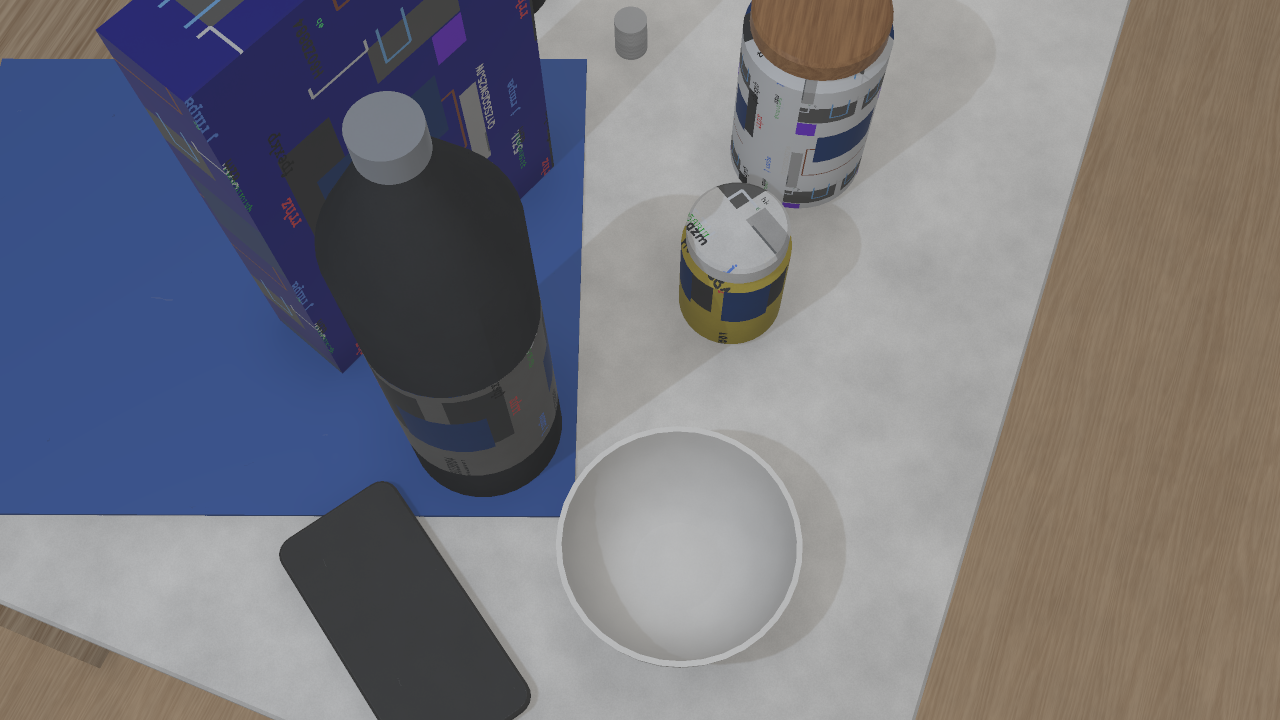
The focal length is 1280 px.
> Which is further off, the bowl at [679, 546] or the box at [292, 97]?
the bowl
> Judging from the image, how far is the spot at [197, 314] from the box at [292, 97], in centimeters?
26.4 centimetres
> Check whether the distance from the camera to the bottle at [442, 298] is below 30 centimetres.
no
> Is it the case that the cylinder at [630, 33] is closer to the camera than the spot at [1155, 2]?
yes
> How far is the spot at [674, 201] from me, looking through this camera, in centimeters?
80.6 centimetres
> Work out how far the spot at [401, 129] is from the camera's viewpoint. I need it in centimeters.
45.9 centimetres
